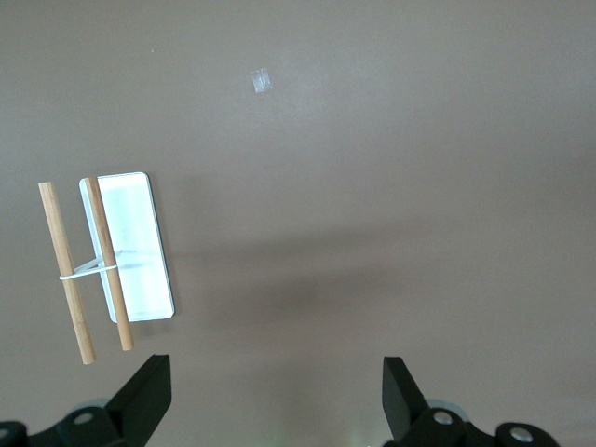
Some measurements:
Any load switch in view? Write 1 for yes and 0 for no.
0

From the white tray at x=141, y=250, how far is the point at x=299, y=61 (centimetres)? Tell me briefly.
About 37.4 cm.

quick q: the point at x=265, y=327 under 24 cm from the cam? Write 1 for yes and 0 for no.
0

